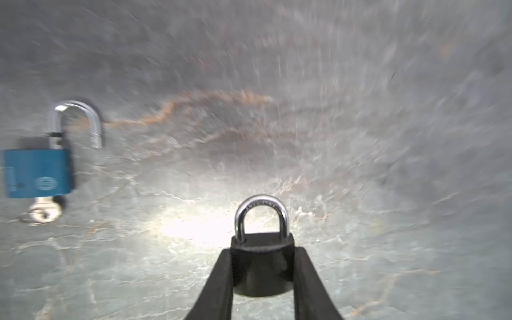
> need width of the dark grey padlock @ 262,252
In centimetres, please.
3.1 centimetres.
